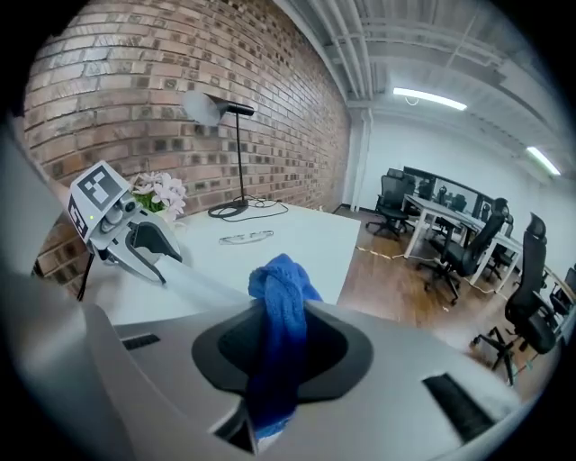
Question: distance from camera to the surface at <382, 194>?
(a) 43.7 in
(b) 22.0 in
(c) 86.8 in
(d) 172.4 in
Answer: c

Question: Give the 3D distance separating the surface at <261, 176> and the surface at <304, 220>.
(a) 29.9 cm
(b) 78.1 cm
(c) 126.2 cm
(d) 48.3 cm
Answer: d

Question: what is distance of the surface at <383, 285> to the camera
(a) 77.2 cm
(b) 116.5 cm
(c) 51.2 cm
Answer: b

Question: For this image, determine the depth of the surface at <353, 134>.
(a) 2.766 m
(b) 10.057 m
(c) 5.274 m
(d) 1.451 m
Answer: a

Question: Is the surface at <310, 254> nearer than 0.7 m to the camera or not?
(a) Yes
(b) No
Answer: a

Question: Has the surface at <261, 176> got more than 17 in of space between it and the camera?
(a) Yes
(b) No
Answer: a

